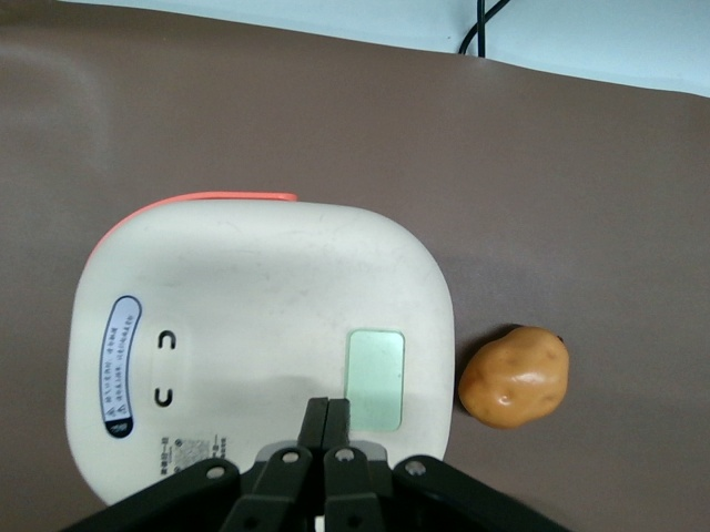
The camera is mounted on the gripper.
- How much jaw opening does the potato at 514,381 require?
A. 6 centimeters
B. 4 centimeters
- A
- Let me know the length of the potato at 514,381.
A. 73 centimeters
B. 9 centimeters
C. 36 centimeters
D. 18 centimeters
- B
